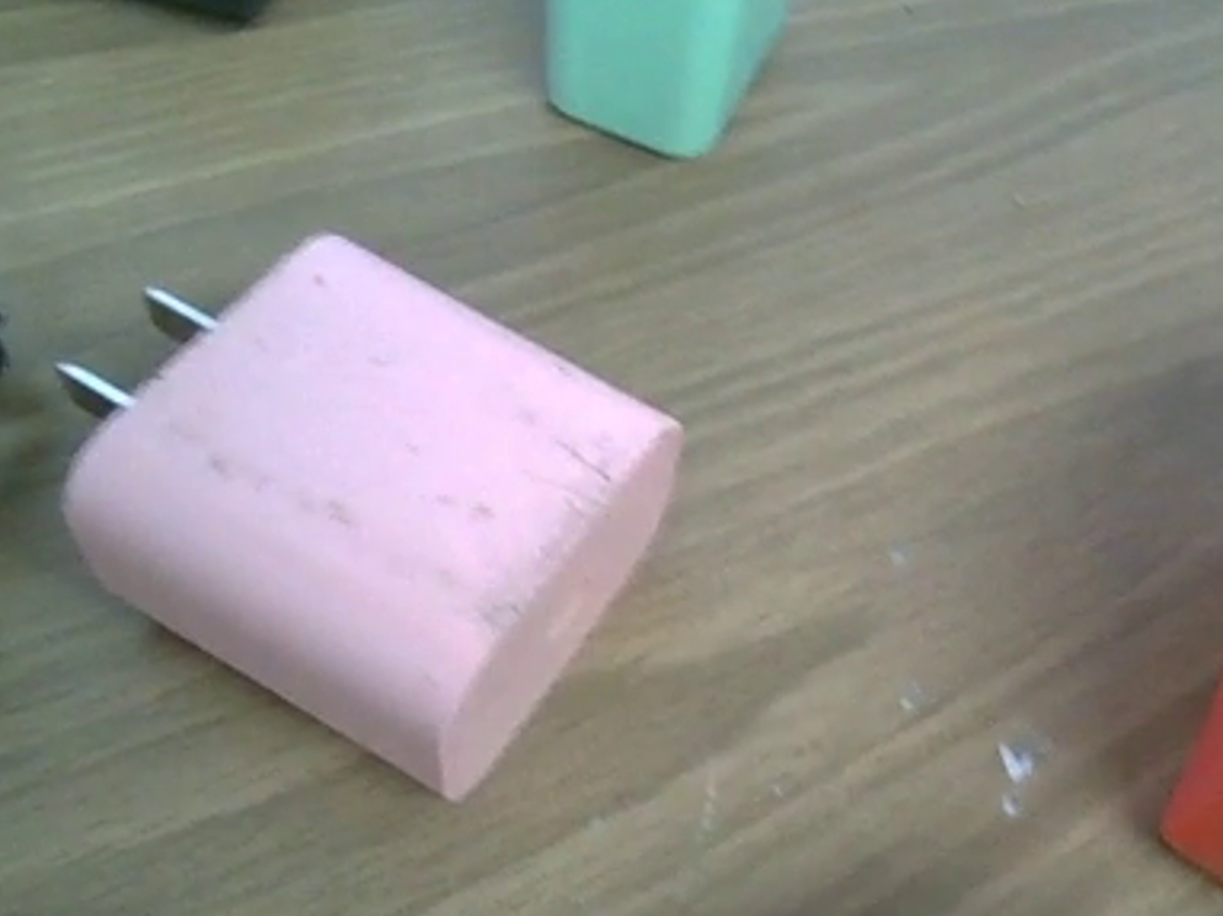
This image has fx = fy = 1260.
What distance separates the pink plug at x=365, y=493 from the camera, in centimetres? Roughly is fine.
Estimated at 11 centimetres.

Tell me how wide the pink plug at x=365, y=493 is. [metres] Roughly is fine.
0.05 metres or so.

